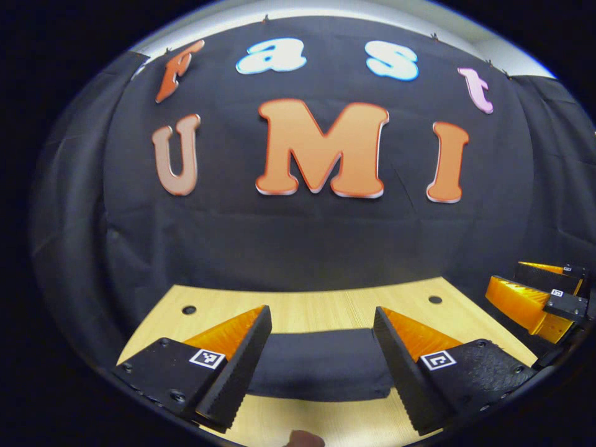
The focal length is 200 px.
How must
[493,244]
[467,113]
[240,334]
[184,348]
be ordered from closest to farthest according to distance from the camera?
1. [184,348]
2. [240,334]
3. [467,113]
4. [493,244]

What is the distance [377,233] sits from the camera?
18.42 inches

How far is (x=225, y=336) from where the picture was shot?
8.7 centimetres

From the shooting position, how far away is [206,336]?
0.084 m

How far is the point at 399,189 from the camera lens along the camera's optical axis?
405 millimetres

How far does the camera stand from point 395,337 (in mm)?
81

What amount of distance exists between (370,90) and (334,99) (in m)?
0.084

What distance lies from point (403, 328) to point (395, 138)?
411 mm

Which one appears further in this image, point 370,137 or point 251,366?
point 370,137

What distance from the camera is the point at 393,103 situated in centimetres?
31.4

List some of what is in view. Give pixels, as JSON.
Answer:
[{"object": "wooden table", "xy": [311, 307]}, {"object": "dark jeans", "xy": [318, 366]}, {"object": "black cloth wall", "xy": [311, 242]}]

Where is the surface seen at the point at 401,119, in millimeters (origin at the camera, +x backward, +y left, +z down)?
(-327, -212, -256)

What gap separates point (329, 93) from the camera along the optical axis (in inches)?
13.48

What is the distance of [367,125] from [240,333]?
0.444m

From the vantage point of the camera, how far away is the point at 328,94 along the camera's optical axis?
345mm

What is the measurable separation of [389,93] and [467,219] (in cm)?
40.6

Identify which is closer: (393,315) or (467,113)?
(393,315)

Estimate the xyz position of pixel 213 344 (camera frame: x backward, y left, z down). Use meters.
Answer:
(-0.077, 0.046, 0.069)
